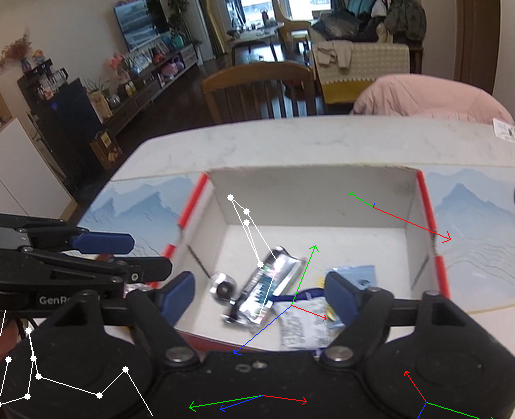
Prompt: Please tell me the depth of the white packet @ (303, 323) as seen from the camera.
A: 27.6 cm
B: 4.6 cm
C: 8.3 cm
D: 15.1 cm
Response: A: 27.6 cm

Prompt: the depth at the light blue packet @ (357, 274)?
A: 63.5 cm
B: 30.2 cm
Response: B: 30.2 cm

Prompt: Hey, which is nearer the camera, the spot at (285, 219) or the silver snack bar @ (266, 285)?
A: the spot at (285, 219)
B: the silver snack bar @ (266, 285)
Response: B: the silver snack bar @ (266, 285)

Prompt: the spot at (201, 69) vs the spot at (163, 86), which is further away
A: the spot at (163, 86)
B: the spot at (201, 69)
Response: B: the spot at (201, 69)

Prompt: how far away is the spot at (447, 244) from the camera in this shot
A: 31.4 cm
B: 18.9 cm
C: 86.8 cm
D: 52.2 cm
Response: A: 31.4 cm

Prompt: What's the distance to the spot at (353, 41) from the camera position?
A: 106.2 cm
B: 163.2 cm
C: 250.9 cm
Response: B: 163.2 cm

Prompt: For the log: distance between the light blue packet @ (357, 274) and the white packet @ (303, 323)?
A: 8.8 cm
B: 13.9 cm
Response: A: 8.8 cm

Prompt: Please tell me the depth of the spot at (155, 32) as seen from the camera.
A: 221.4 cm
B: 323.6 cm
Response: B: 323.6 cm

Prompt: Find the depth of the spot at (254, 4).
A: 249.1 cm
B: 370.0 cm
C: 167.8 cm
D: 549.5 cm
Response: B: 370.0 cm

